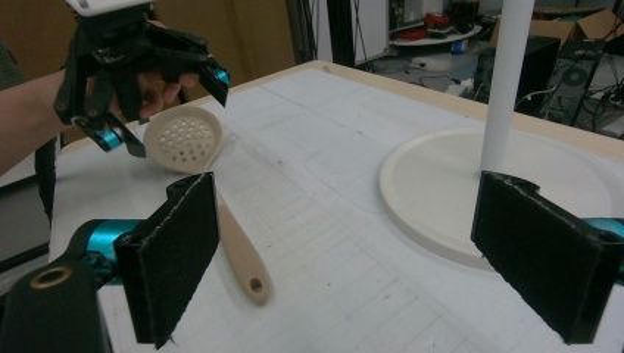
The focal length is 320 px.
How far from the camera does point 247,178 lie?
384 mm

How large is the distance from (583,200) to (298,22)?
1.660 m

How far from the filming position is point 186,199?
0.083m

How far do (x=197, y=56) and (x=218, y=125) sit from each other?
0.481 ft

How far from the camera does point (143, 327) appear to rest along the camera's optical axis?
69mm

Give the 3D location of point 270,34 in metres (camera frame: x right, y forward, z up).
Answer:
(-0.220, 1.692, 0.750)

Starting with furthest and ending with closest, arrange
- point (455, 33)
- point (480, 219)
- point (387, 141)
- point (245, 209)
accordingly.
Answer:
point (455, 33)
point (387, 141)
point (245, 209)
point (480, 219)

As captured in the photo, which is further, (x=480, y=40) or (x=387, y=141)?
(x=480, y=40)

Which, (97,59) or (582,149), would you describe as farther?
(582,149)

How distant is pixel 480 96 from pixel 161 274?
179.9 centimetres

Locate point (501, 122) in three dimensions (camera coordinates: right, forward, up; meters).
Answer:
(0.158, 0.266, 0.044)

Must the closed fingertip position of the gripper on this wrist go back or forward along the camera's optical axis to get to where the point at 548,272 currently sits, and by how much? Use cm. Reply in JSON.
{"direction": "back", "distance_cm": 4.5}

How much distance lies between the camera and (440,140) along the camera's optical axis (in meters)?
0.370

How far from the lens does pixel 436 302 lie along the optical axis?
0.222 metres

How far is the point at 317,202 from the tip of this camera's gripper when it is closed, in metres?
0.218

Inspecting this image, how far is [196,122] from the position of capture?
458 millimetres

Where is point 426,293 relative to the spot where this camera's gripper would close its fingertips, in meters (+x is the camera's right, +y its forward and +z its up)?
(0.073, 0.116, -0.078)

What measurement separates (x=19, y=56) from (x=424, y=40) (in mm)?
2546

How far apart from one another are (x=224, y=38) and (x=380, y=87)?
1.268m

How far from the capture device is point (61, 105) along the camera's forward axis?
0.812 ft

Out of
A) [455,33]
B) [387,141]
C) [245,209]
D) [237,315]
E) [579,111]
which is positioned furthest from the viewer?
[455,33]

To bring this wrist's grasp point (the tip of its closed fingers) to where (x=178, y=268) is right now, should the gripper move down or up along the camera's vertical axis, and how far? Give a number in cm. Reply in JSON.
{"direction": "down", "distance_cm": 1.7}

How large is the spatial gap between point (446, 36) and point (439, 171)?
279.4 centimetres

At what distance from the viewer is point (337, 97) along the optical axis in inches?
21.57

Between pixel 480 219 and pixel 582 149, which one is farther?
pixel 582 149

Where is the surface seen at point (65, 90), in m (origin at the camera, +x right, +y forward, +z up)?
(-0.196, 0.253, 0.068)

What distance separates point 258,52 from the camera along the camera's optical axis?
5.583ft
